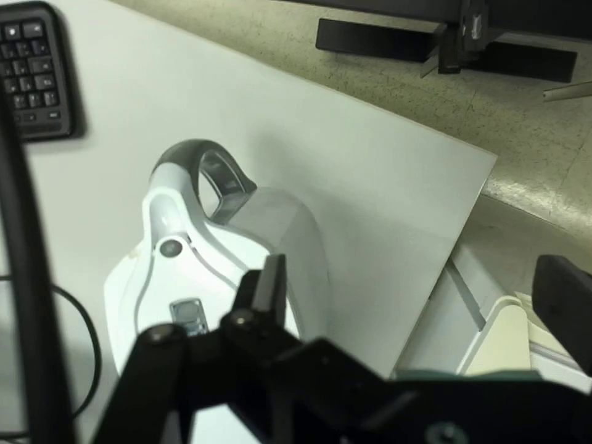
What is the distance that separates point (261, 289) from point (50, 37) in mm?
542

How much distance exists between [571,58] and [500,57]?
0.632 feet

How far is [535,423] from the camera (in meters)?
0.081

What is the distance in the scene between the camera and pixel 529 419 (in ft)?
0.270

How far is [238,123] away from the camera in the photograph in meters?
0.556

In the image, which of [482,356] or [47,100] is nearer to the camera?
[482,356]

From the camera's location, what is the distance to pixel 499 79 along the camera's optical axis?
135.9 cm

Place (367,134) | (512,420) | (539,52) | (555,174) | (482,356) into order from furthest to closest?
(555,174) > (539,52) > (367,134) > (482,356) > (512,420)

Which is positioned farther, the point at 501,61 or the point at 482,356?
the point at 501,61

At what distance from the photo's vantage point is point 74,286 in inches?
25.24

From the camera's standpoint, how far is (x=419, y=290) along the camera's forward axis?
581 mm

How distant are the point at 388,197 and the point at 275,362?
0.476 metres

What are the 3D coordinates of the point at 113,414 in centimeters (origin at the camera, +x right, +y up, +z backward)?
(-3.3, -3.5, -8.5)

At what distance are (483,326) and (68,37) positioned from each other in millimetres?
573

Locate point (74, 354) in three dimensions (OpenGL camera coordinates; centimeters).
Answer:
(-31.2, -18.9, -66.5)

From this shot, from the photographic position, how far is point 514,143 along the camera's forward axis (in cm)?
140.1

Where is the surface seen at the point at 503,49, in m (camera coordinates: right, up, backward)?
(0.573, 0.478, -1.215)

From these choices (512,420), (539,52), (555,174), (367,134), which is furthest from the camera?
(555,174)

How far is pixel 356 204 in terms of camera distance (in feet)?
1.841

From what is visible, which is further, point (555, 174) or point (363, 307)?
point (555, 174)

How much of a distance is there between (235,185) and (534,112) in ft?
4.111

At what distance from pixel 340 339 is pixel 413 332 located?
0.104m

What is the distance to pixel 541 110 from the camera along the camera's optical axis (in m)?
1.367
